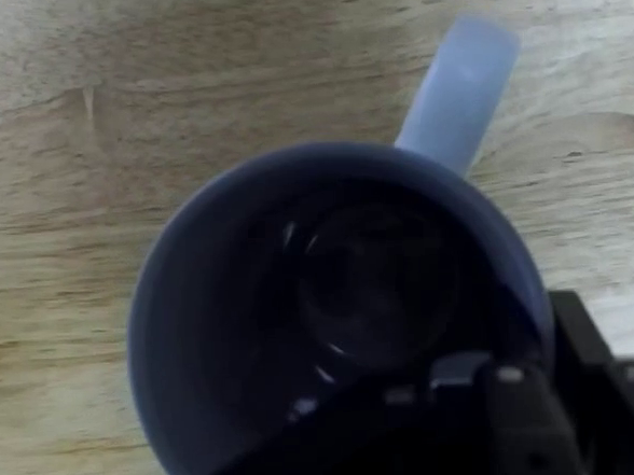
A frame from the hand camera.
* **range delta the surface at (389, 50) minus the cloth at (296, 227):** not in this picture
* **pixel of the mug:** (171, 334)
